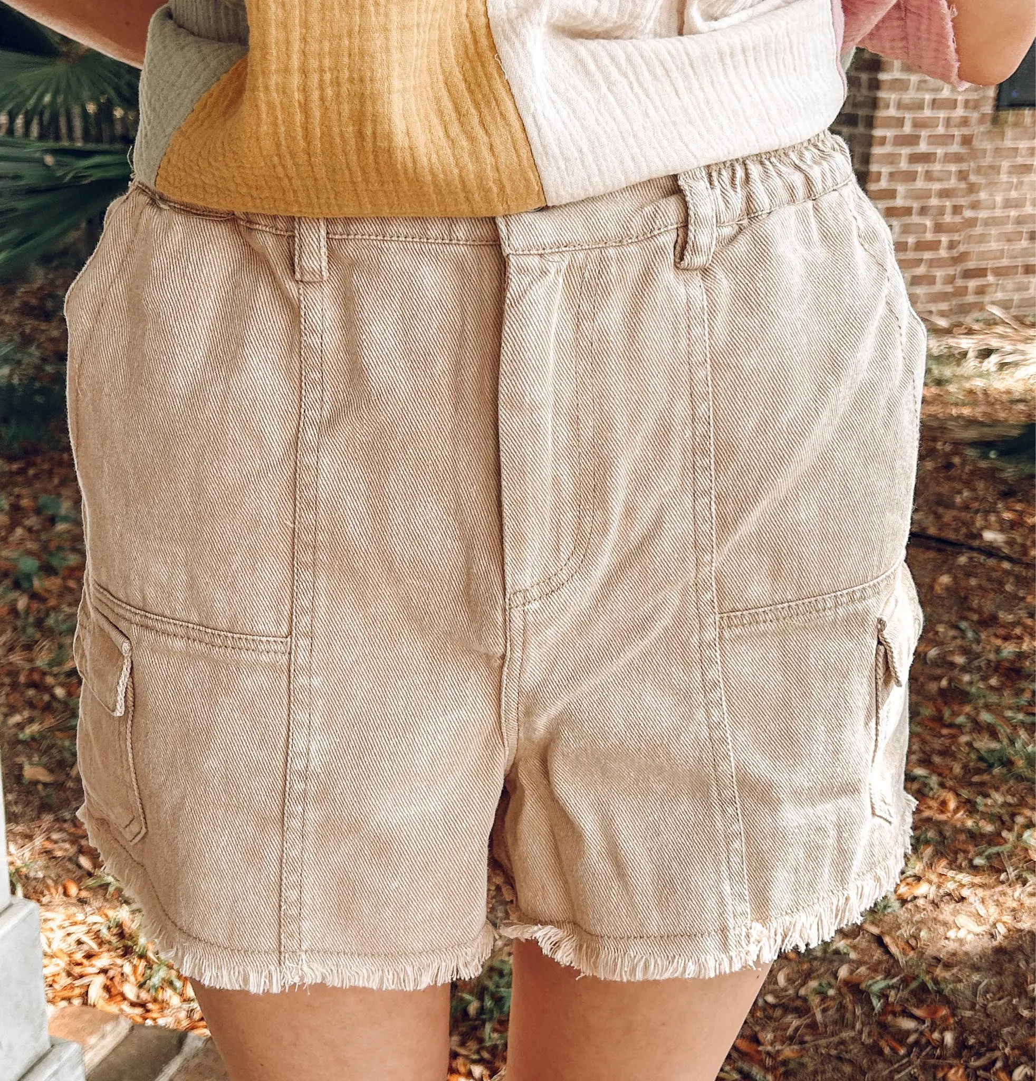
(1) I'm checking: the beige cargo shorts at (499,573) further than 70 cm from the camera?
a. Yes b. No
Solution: a.
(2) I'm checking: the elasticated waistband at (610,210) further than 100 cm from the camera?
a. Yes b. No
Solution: b.
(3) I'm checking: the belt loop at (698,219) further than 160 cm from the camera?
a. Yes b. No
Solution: b.
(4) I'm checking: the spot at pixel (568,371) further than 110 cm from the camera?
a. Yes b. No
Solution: b.
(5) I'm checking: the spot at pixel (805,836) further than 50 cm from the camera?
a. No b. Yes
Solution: b.
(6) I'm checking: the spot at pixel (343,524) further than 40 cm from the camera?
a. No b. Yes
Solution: b.
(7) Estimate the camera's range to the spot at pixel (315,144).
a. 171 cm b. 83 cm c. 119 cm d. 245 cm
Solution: b.
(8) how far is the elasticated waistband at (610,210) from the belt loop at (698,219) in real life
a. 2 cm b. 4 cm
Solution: b.
